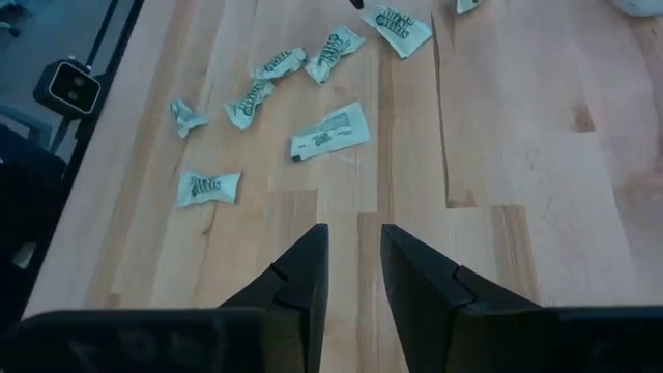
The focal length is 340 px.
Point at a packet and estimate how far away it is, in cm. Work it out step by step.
Pixel: (240, 110)
Opposite edges: (231, 121), (272, 85)
Size in pixels = √((272 − 231)² + (121 − 85)²) = 55 px
Physical size ≈ 4.9 cm
Distance from the camera = focal length × physical size / size in pixels = 340 × 4.9 / 55 = 30.3 cm
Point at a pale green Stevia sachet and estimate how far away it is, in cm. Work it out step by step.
Pixel: (284, 65)
Opposite edges: (256, 78), (305, 53)
Size in pixels = √((305 − 256)² + (78 − 53)²) = 55 px
Physical size ≈ 4.8 cm
Distance from the camera = focal length × physical size / size in pixels = 340 × 4.8 / 55 = 29.7 cm
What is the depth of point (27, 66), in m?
2.380
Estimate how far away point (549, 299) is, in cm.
17.3
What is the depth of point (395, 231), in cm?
10.1
